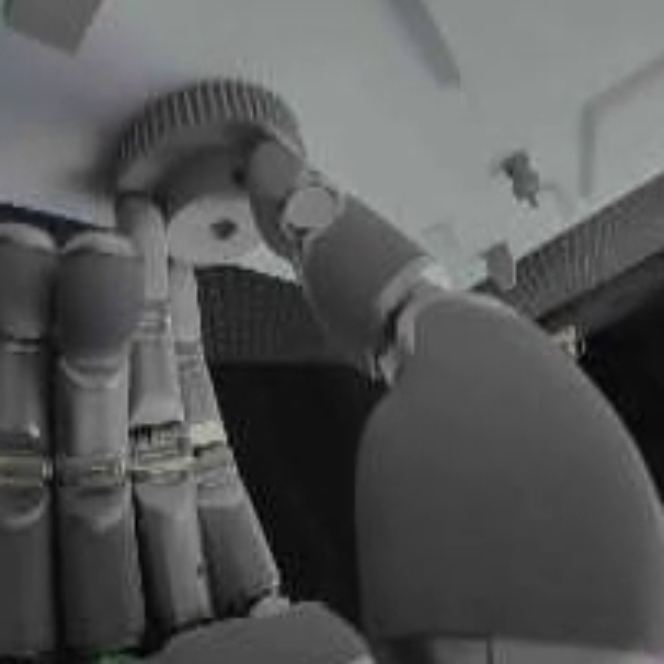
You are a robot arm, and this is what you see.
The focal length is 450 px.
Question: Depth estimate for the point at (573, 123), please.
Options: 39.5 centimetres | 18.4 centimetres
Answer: 18.4 centimetres

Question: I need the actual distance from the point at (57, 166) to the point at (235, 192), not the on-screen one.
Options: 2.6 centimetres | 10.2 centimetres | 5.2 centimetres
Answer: 5.2 centimetres

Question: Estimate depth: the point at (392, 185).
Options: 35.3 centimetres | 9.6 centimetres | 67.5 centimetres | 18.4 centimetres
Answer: 18.4 centimetres

